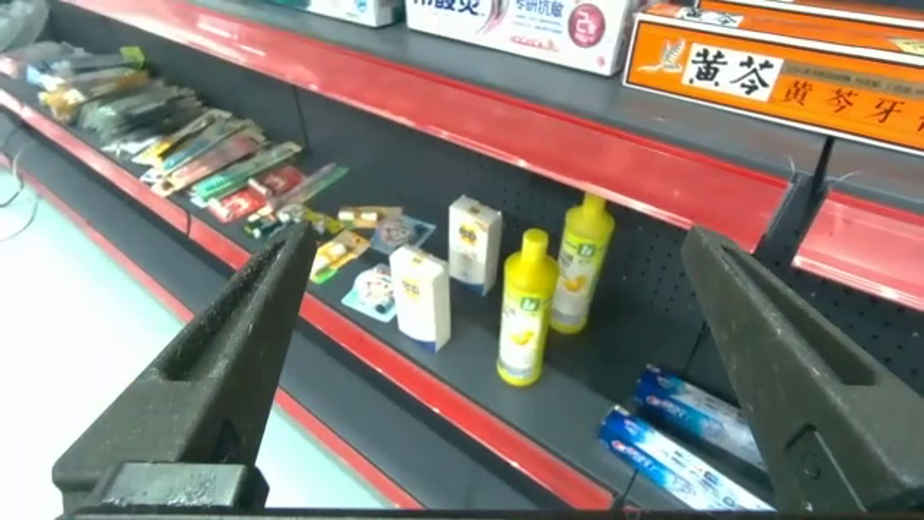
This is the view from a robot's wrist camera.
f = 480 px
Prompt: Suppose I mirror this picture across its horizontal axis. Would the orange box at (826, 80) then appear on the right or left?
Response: right

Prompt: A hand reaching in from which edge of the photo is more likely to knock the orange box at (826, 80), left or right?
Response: right

